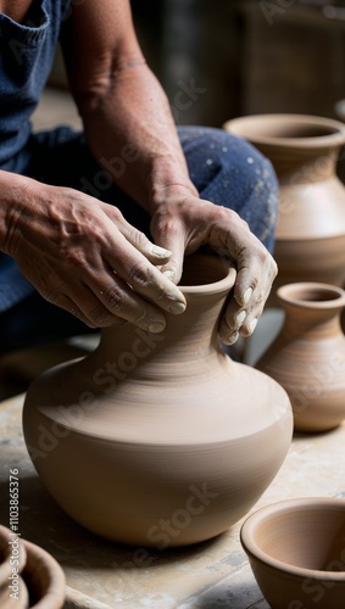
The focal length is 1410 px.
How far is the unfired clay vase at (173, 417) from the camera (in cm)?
119.8
